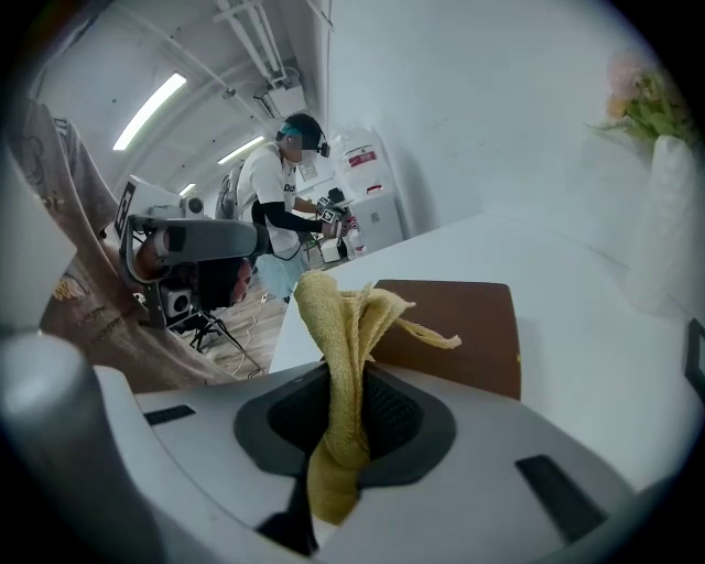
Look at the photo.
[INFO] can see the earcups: no
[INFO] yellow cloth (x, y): <332, 320>
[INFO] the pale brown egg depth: not in frame
